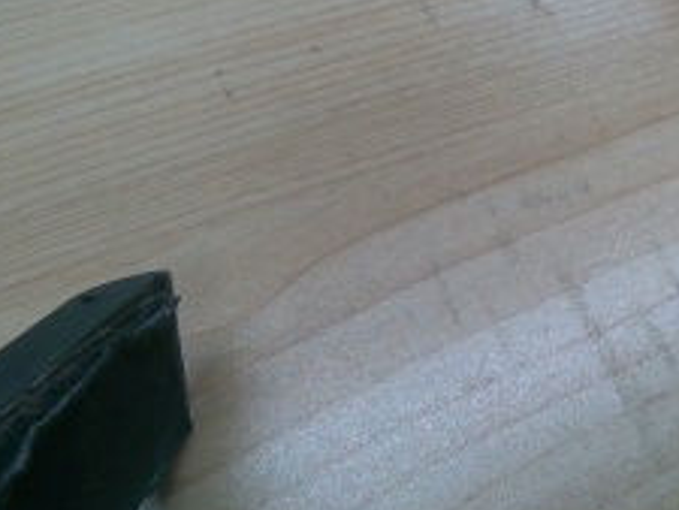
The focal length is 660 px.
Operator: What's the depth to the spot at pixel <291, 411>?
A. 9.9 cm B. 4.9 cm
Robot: A
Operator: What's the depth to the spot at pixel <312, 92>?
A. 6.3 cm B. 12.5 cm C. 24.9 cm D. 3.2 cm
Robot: B
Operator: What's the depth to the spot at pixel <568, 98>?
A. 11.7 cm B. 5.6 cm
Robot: A
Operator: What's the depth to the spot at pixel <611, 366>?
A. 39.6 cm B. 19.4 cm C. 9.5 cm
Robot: C
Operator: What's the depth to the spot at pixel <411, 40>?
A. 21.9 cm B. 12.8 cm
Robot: B
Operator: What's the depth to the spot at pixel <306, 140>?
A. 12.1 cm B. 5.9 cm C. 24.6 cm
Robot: A
